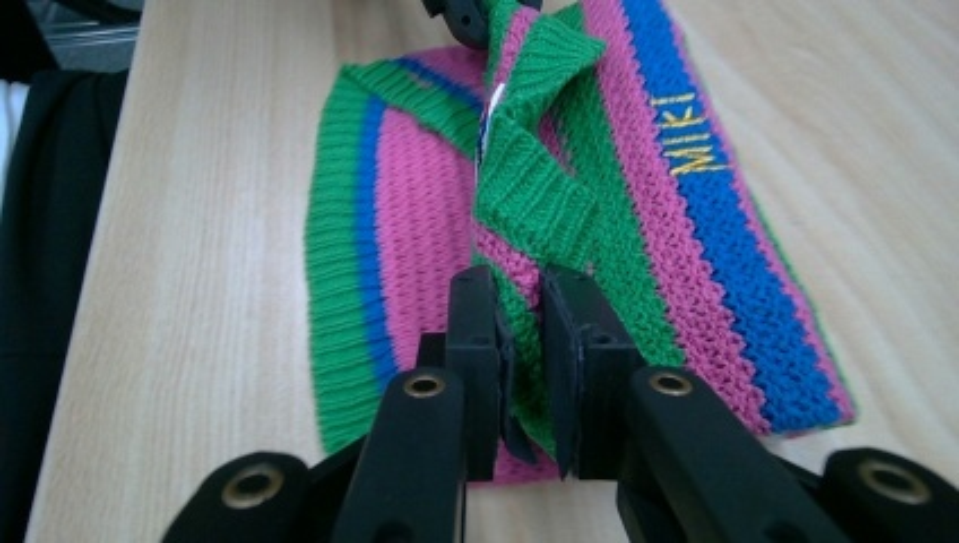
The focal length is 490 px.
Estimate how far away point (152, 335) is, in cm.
15.0
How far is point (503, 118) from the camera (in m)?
0.12
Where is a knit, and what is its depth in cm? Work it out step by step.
Location: (593, 186)
Edge pixels: (307, 239), (754, 209)
Span in the image = √((754 - 307)² + (239 - 209)²) = 448 px
Physical span ≈ 13.1 cm
Depth = focal length × physical span / span in the image = 490 × 13.1 / 448 = 14.3 cm
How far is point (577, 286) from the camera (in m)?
0.09
